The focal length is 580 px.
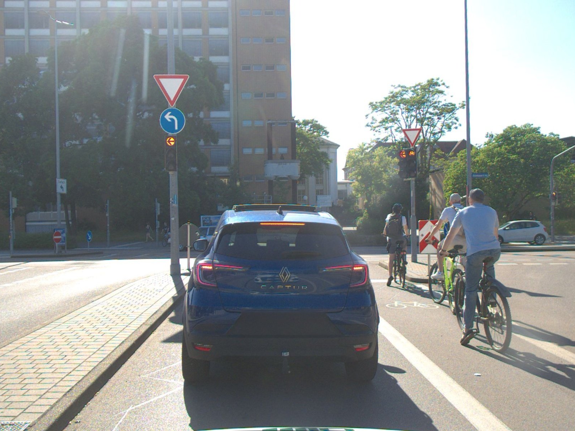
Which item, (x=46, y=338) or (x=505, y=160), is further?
(x=505, y=160)

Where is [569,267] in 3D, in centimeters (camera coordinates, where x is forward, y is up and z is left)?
(1578, -134, -758)

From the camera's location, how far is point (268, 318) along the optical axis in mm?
4867

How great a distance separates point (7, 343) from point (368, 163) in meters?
75.2

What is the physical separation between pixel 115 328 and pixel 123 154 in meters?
45.1

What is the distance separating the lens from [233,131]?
79209 mm

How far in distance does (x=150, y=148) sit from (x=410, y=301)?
1733 inches

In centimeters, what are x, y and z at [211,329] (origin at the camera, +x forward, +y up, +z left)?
(482, -90, 63)

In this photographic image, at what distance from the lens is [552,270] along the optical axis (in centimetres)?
1520

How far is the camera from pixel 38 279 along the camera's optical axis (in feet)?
49.1

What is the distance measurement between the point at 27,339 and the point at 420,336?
15.5ft

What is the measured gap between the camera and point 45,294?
1154cm

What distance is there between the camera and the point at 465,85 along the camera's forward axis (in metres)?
25.8

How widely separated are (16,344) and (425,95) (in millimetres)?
65268

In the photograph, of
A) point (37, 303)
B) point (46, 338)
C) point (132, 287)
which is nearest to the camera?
point (46, 338)

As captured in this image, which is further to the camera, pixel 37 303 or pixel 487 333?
pixel 37 303

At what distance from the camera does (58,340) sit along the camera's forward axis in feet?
21.1

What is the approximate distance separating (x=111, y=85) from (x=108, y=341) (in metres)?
47.2

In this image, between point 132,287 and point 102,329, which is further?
point 132,287

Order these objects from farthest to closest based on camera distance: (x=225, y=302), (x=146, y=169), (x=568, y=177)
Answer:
1. (x=146, y=169)
2. (x=568, y=177)
3. (x=225, y=302)

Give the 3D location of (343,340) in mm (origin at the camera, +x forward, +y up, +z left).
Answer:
(4883, -1002, -467)

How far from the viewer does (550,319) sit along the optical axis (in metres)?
8.73

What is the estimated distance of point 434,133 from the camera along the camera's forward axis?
66437 millimetres
